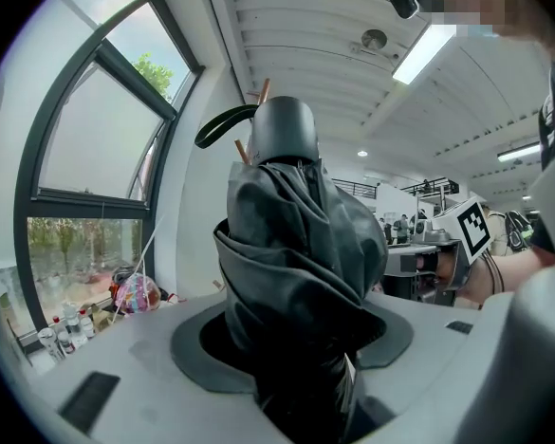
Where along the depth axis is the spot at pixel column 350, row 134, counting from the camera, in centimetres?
Approximately 199.1 centimetres

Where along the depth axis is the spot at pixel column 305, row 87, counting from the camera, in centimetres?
Approximately 143.0 centimetres

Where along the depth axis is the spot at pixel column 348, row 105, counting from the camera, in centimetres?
Approximately 156.7 centimetres

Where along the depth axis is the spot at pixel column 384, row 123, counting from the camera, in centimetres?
Approximately 167.2 centimetres

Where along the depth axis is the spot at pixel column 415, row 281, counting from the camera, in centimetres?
Approximately 13.8 centimetres

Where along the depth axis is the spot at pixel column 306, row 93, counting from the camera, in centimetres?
Approximately 152.4 centimetres

